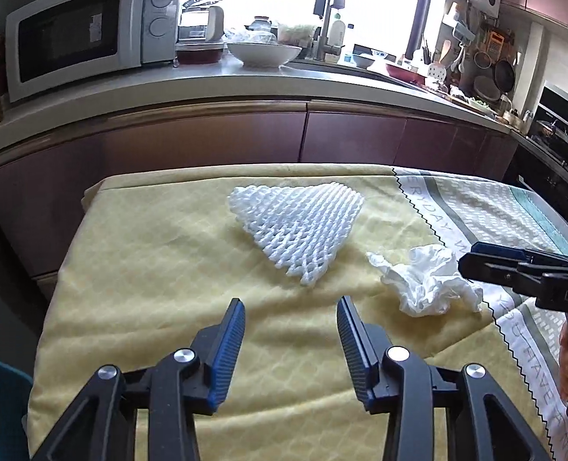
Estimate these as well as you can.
what depth is the white bowl at
Report lengths in centimeters. Don't guess: give "skip" if it isn't shown. 51.8 cm.
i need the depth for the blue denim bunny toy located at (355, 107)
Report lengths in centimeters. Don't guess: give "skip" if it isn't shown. skip
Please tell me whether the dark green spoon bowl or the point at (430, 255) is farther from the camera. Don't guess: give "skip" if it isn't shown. skip
For the point at (282, 164) and the kitchen counter located at (244, 81), whose distance to the camera is larger? Don't guess: give "skip" if it isn't shown. The kitchen counter located at (244, 81).
Pick the nearer of the point at (366, 348) and the point at (358, 147). The point at (366, 348).
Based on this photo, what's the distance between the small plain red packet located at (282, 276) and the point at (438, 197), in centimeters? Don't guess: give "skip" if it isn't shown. skip
How much distance separates the camera from the point at (384, 120), in centimeters? 63.0 cm.
